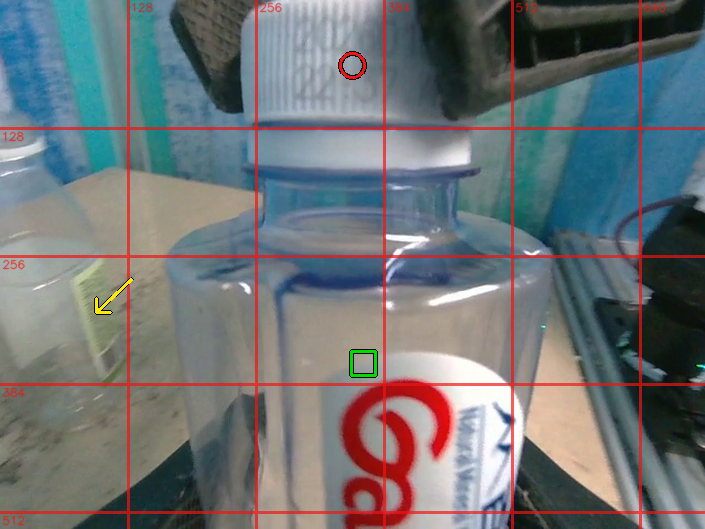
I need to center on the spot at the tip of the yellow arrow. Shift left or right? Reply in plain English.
Left!
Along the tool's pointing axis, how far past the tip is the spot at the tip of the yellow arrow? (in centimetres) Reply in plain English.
Around 15.1cm forward.
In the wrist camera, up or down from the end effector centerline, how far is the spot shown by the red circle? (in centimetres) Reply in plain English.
Jog 7.1cm up.
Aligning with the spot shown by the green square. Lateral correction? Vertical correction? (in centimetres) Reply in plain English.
The offset is 0.1cm right and 4.1cm up.
